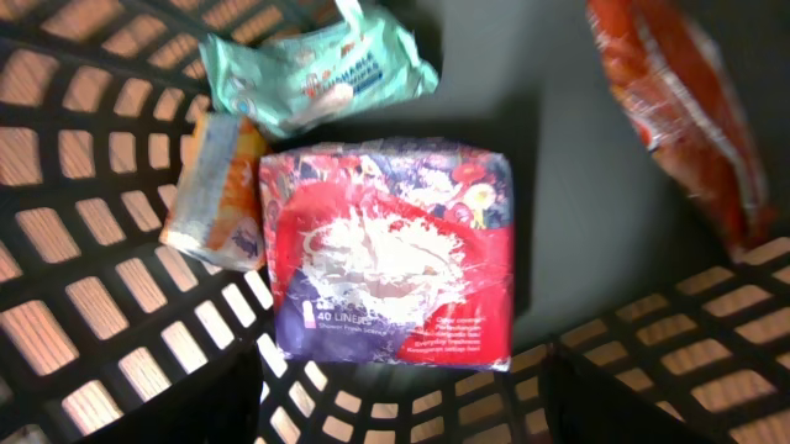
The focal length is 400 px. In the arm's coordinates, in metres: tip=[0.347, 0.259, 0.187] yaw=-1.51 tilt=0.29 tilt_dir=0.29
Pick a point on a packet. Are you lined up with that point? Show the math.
Packet: at (388, 213)
Where the gripper would land: (410, 253)
Gap right in the image ≈ -0.011 m
Gap up in the image ≈ 0.020 m
Image right, in the arm's axes = (cos(yaw), sin(yaw)) = (cos(-1.51), sin(-1.51)) = (0.061, -0.998)
Image up, in the arm's axes = (-sin(yaw), cos(yaw)) = (0.998, 0.061)
Move = gap right * image right + gap up * image up = -0.011 * (0.061, -0.998) + 0.020 * (0.998, 0.061) = (0.019, 0.012) m
Goal = tip + move = (0.347, 0.259) + (0.019, 0.012) = (0.366, 0.271) m
Distance to move = sqrt(0.019^2 + 0.012^2) = 0.022 m
Lined up (within 0.02 m)? 0.022 >= 0.02, so no
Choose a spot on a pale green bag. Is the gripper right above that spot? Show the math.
Pale green bag: at (336, 72)
Where the gripper would land: (410, 253)
Gap right in the image ≈ -0.039 m
Gap up in the image ≈ 0.089 m
Image right, in the arm's axes = (cos(yaw), sin(yaw)) = (cos(-1.51), sin(-1.51)) = (0.061, -0.998)
Image up, in the arm's axes = (-sin(yaw), cos(yaw)) = (0.998, 0.061)
Move = gap right * image right + gap up * image up = -0.039 * (0.061, -0.998) + 0.089 * (0.998, 0.061) = (0.086, 0.044) m
Goal = tip + move = (0.347, 0.259) + (0.086, 0.044) = (0.433, 0.303) m
Distance to move = sqrt(0.086^2 + 0.044^2) = 0.097 m
Lined up (within 0.02 m)? 0.097 >= 0.02, so no
